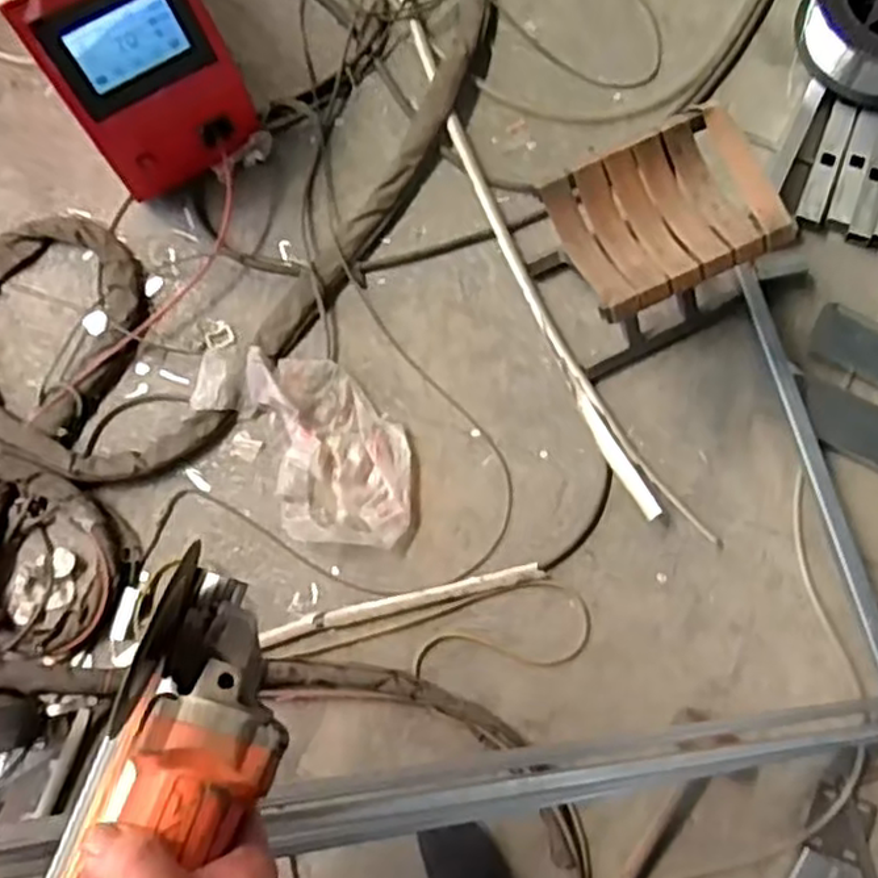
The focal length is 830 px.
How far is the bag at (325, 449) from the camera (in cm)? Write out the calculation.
Edges: (328, 359), (328, 544)
Actual size ≈ 30.3 cm
Size in the image = 544 − 359 = 185 px
Distance = focal length × actual size ÷ size in the image = 830 × 30.3 ÷ 185 = 135.9 cm
